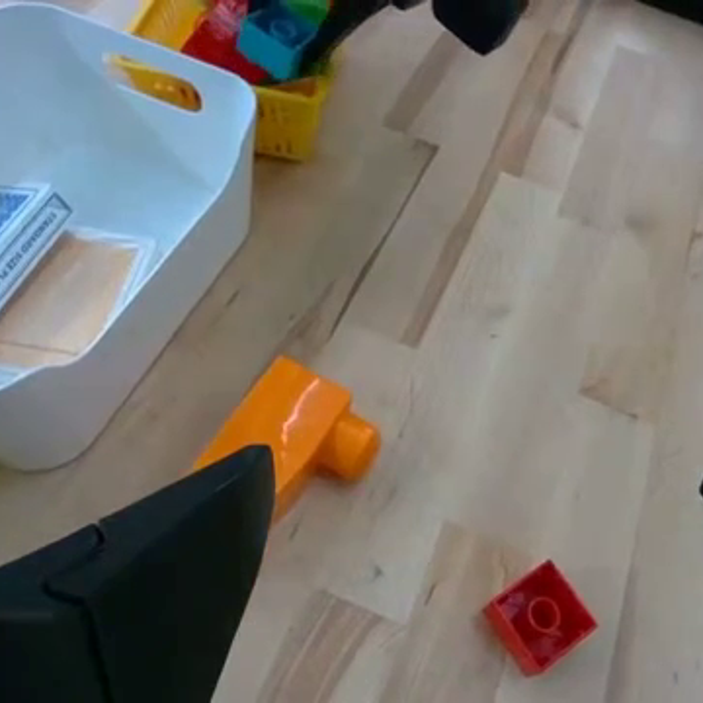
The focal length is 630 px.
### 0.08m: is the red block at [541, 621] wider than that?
nope

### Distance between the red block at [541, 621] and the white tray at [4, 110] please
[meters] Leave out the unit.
0.357

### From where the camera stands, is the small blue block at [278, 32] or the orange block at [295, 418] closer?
orange block

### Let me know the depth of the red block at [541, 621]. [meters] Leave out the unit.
0.257

